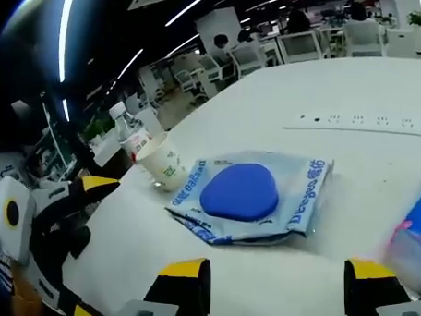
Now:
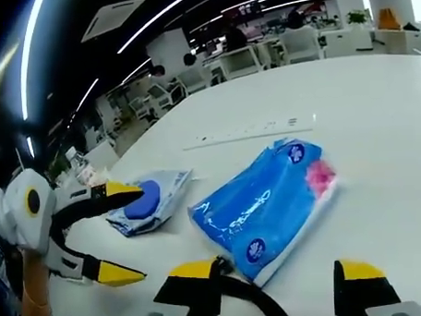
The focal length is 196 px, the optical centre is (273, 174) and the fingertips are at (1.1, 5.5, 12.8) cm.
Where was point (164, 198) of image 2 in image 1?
[299, 197]
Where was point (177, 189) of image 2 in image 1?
[320, 186]
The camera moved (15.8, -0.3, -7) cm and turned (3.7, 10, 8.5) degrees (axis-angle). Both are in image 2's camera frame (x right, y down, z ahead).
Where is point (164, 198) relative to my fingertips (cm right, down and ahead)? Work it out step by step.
Match in image 1: (299, 197)
Lens distortion: too large to triangulate
Depth: about 26.4 cm
Right of the camera: about -16.5 cm
Down from the camera: about 3.6 cm
From the fingertips = (right, down, depth) - fingertips = (-16.5, 3.6, 26.4) - (1.1, 5.5, 12.8) = (-17.6, -1.9, 13.6) cm
Between the fingers? no
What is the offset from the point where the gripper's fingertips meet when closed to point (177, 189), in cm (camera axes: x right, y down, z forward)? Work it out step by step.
Match in image 1: (320, 186)
Lens distortion: too large to triangulate
Depth: about 26.8 cm
Right of the camera: about -14.3 cm
Down from the camera: about 2.3 cm
From the fingertips = (right, down, depth) - fingertips = (-14.3, 2.3, 26.8) - (1.1, 5.5, 12.8) = (-15.4, -3.2, 14.0) cm
Between the fingers? no
